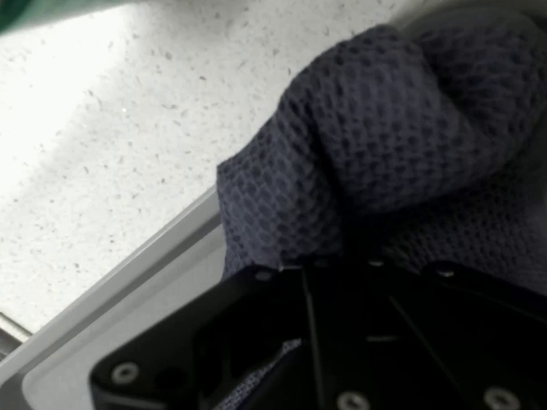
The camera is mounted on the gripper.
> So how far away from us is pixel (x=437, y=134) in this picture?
roughly 4.9 in
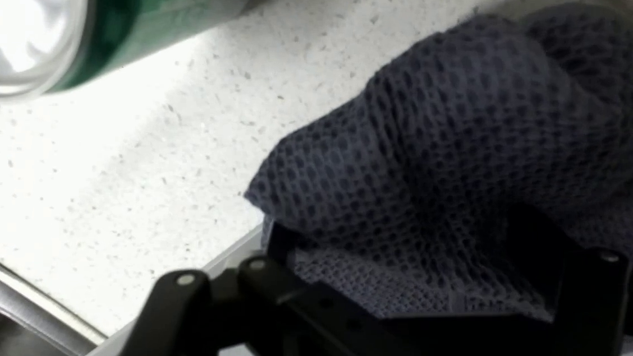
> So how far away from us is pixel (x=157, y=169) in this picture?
roughly 8.2 in
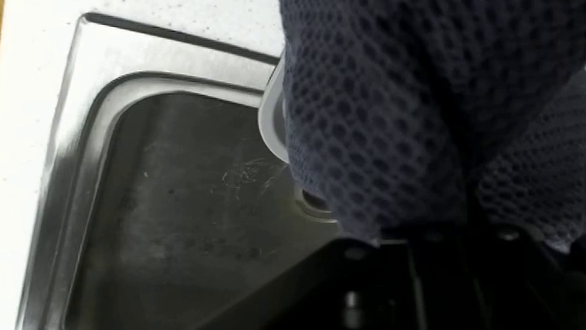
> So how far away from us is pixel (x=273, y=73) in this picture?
roughly 16.2 in
